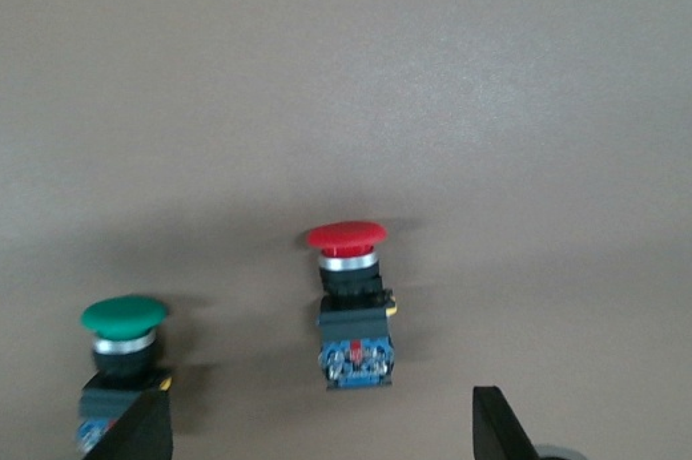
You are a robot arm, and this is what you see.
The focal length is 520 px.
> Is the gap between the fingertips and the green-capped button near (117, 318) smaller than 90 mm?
Nope
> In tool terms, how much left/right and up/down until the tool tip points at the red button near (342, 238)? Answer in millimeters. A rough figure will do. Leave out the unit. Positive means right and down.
(5, -36)
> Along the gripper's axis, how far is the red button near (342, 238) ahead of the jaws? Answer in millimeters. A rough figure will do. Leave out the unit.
94
